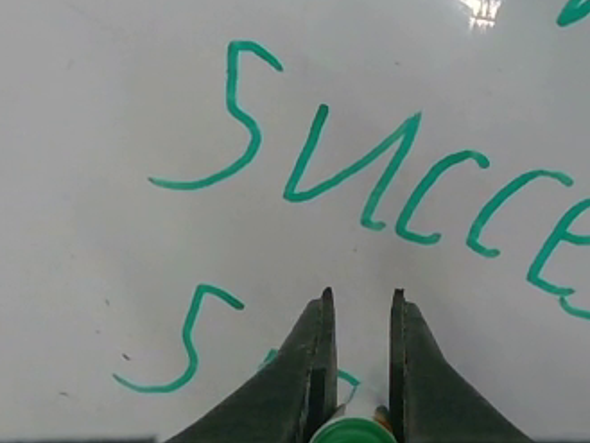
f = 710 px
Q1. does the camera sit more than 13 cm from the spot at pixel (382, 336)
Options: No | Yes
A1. Yes

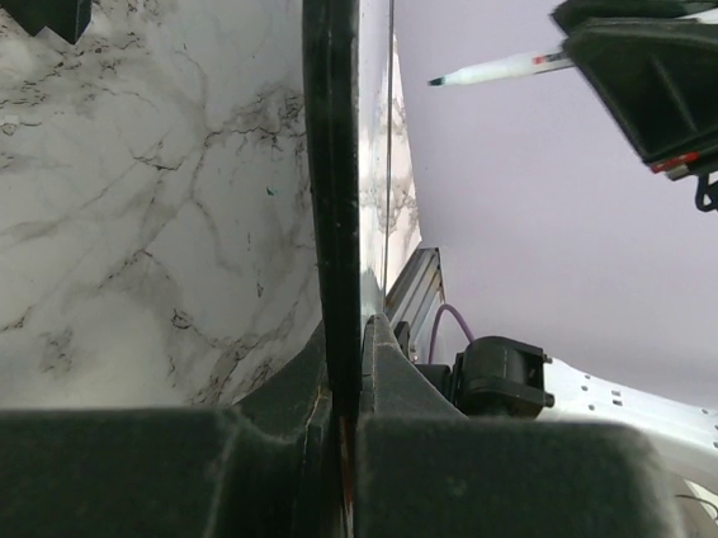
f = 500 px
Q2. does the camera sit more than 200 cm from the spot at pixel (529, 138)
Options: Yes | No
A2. No

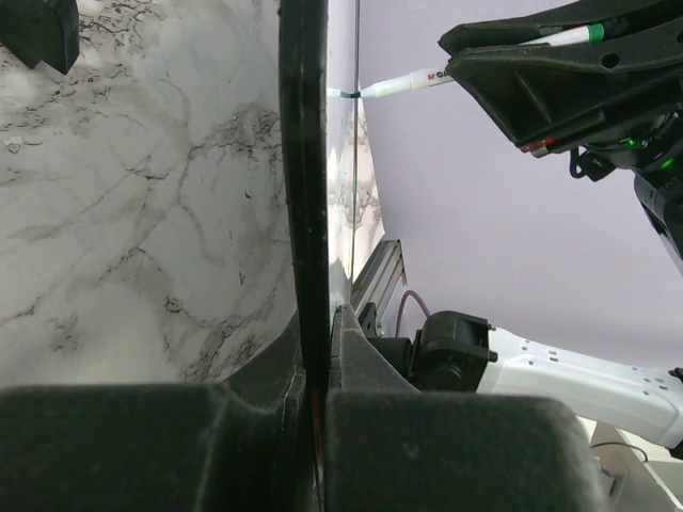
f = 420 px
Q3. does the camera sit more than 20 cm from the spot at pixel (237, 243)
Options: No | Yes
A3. Yes

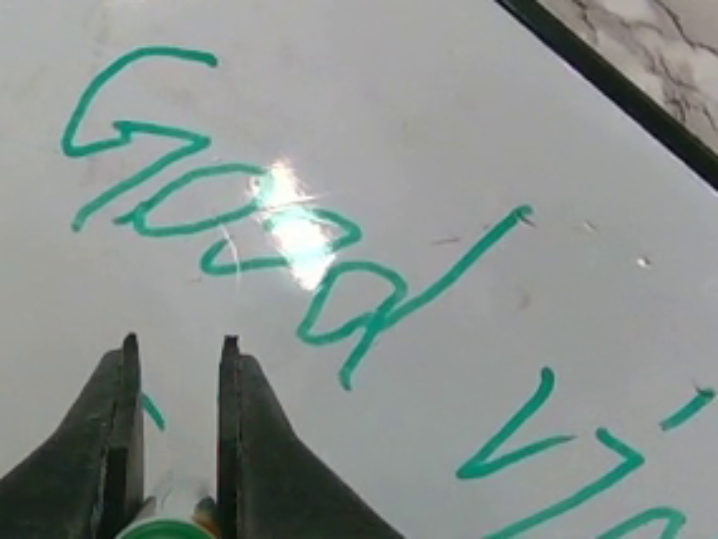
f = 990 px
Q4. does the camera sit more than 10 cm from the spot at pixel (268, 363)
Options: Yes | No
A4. Yes

